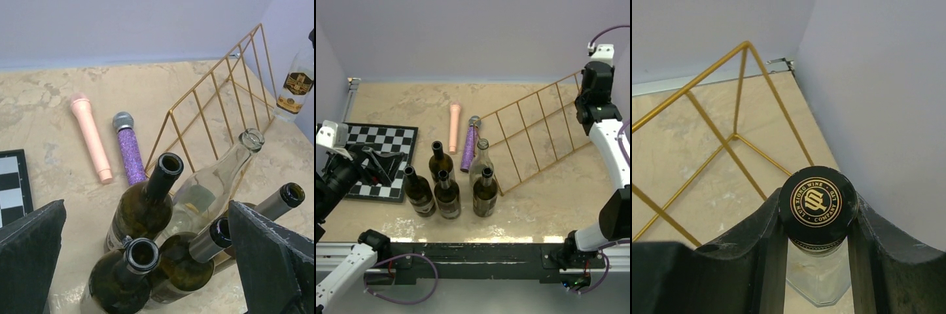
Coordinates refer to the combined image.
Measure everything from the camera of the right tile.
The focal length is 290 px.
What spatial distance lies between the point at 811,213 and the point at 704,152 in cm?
37.9

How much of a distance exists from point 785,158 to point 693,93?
185 millimetres

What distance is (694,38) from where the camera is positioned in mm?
450

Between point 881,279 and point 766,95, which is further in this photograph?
point 766,95

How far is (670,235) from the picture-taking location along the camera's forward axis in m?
0.40

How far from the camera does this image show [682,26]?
422 mm

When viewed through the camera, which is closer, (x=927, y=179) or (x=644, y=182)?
(x=927, y=179)

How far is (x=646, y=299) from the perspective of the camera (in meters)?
0.04

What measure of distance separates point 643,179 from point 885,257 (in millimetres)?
421

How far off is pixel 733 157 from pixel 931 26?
32.7 centimetres

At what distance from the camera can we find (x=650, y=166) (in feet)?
1.41

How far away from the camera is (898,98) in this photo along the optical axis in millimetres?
363

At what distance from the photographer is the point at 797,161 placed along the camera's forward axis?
19.15 inches

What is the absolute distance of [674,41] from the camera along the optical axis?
43.9 cm

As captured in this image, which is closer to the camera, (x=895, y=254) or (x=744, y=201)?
(x=895, y=254)

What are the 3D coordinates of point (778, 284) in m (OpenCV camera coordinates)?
(-0.003, 0.046, 0.101)

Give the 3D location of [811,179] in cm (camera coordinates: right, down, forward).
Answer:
(0.9, 0.9, 11.0)
